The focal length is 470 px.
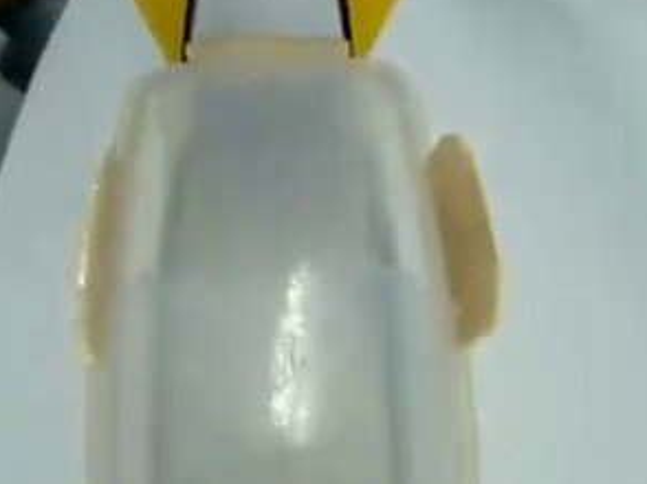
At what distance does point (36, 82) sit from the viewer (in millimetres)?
281

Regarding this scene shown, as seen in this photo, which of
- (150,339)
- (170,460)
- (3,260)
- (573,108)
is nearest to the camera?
(170,460)

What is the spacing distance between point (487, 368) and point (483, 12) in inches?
11.20

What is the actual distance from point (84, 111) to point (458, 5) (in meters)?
0.286

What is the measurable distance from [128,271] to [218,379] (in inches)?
2.25

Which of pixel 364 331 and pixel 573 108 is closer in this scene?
pixel 364 331

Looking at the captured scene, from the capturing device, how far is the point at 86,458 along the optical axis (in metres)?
0.175

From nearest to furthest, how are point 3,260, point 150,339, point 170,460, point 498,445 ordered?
point 170,460
point 150,339
point 498,445
point 3,260

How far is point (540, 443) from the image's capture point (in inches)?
7.46

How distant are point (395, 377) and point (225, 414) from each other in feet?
0.200

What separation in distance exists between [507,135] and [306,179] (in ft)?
0.484

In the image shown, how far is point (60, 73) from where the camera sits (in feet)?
0.932

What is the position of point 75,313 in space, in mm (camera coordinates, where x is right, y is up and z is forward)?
(-122, -31, 206)

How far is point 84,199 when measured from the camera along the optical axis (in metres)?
0.235

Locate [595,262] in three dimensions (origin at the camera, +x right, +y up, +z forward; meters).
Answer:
(0.155, -0.004, 0.235)

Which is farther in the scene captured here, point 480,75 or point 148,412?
point 480,75

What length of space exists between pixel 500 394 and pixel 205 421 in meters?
0.136

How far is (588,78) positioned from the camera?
0.310m

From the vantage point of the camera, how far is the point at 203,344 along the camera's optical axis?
15.9cm

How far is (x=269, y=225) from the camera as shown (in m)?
0.182

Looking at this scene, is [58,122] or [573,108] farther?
[573,108]

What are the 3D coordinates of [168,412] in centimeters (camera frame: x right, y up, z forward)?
(-5.3, -5.7, 14.6)

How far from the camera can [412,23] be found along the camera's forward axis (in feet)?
1.030
